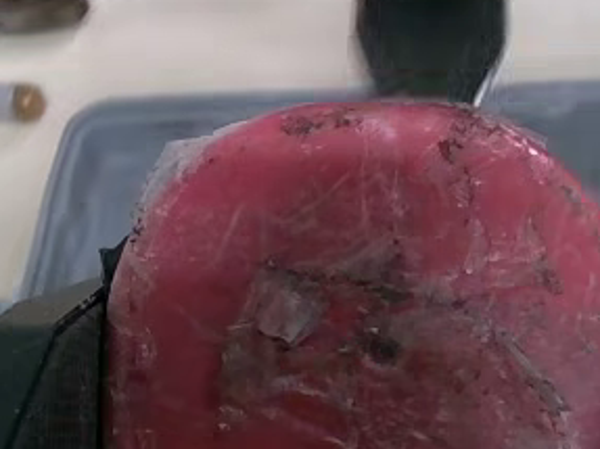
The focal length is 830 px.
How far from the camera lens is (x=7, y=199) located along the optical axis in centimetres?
27.2

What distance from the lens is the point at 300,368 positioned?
0.273ft

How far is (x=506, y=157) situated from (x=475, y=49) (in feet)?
0.252

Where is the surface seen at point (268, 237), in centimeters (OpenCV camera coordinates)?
(-0.3, 0.1, 8.6)

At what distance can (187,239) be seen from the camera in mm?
87

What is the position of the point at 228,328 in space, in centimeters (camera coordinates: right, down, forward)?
(-0.7, 1.1, 8.5)

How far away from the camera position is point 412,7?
15.8 centimetres

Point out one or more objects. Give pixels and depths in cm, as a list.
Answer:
- red tape measure (375, 404): 8.2 cm

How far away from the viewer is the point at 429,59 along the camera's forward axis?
0.156 m

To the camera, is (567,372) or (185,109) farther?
(185,109)

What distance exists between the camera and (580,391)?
0.083 m

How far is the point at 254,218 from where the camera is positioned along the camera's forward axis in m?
0.087

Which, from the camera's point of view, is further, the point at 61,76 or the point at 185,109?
the point at 61,76

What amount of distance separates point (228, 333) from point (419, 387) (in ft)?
0.066

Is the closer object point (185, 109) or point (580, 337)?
point (580, 337)

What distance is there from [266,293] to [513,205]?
28 mm

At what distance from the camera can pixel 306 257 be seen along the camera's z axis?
0.280 feet
